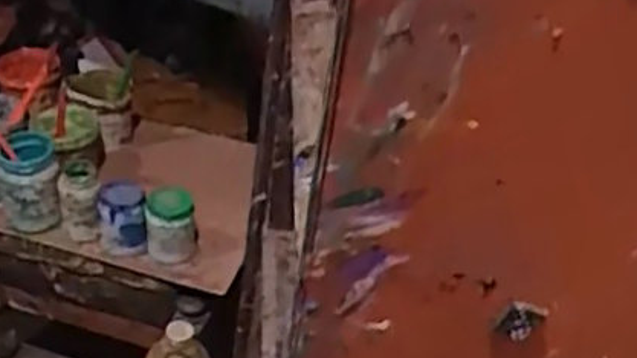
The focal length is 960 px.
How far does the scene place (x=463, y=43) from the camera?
503 mm

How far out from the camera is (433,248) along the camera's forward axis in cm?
59.3

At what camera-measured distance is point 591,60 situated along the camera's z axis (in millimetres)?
516

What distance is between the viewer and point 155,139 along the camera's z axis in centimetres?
207.0

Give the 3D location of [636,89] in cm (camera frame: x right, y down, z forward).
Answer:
(16.1, -4.5, 52.8)

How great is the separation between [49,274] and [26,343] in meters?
0.418

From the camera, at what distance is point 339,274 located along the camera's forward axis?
606 millimetres

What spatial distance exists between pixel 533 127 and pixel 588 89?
0.033m

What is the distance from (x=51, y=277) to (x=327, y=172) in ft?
4.422

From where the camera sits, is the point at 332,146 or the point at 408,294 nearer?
the point at 332,146

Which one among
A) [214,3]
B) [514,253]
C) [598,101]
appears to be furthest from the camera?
[214,3]

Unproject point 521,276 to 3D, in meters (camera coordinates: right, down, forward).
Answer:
(0.121, 0.059, 0.603)

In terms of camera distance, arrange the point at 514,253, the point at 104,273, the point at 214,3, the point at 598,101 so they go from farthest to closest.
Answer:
the point at 214,3
the point at 104,273
the point at 514,253
the point at 598,101

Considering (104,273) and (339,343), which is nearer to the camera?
(339,343)

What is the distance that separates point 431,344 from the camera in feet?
2.111

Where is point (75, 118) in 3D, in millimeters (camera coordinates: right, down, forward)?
(-502, -127, 1948)

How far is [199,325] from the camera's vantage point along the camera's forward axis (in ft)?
5.883

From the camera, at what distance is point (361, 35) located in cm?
50.0

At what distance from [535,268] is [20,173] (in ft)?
4.533

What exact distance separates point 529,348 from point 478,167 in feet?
0.517

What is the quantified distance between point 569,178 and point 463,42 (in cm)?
11.2

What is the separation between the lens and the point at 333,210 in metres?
0.571

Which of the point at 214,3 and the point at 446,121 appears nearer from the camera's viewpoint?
the point at 446,121
